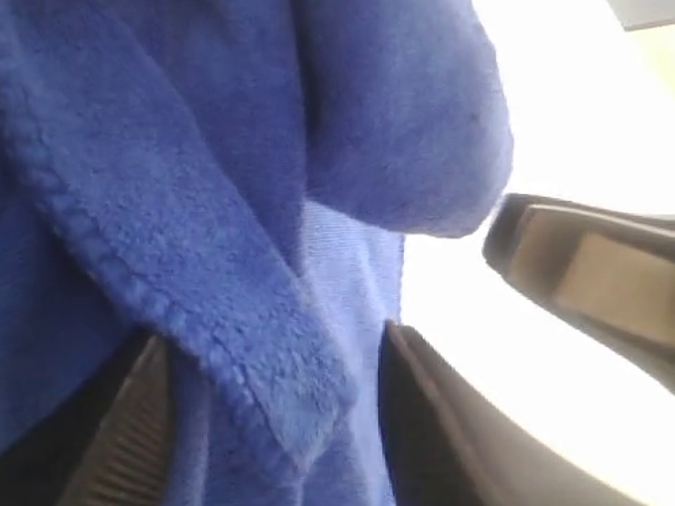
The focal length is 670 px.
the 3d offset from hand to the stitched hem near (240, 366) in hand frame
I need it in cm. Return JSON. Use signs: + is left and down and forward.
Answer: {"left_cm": 0.6, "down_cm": -0.2, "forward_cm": -0.1}
